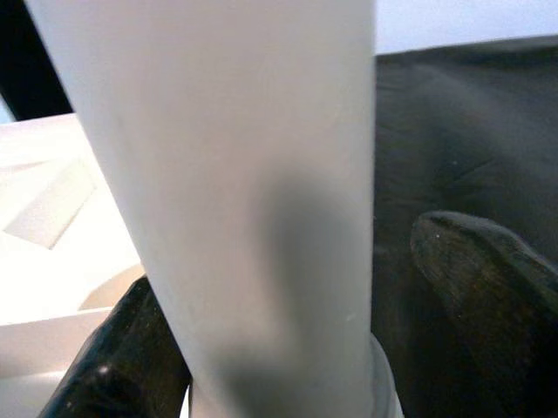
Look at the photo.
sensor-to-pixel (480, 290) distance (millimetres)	69
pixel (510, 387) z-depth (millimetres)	62
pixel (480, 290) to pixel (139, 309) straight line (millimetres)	65
